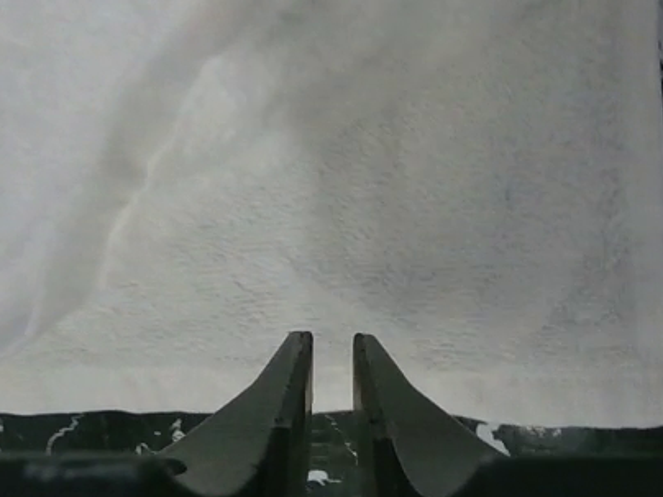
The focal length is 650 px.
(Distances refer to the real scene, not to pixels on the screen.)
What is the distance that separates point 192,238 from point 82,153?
0.04m

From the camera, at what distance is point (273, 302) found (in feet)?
0.61

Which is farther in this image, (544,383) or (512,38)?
(544,383)

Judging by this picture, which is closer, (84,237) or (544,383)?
(544,383)

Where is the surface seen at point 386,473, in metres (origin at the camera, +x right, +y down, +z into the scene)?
(0.007, 0.027, 0.075)

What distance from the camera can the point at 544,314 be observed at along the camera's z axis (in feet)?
0.53

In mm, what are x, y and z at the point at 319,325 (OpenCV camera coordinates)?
(-3, 22, 184)

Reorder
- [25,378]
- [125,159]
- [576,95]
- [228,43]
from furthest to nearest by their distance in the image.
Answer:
[25,378], [125,159], [228,43], [576,95]

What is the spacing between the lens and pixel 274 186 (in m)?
0.17

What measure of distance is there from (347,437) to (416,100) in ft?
0.33

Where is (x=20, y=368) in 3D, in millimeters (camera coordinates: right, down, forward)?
(-111, 43, 227)

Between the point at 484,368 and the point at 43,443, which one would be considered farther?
the point at 43,443

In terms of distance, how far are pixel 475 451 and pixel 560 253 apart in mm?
88

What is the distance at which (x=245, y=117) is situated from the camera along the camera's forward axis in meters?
0.17

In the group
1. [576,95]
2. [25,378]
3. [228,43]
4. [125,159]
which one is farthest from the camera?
[25,378]

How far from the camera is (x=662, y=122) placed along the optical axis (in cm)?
14.0

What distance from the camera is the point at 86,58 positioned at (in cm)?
18.0

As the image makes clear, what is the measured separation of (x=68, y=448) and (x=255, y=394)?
16.1 centimetres

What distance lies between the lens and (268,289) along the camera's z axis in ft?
0.61

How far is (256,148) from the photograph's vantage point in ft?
0.57

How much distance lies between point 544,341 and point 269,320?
0.252 ft

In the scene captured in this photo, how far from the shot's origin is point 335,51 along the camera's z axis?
15.8 cm

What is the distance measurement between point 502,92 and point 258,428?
0.324 ft
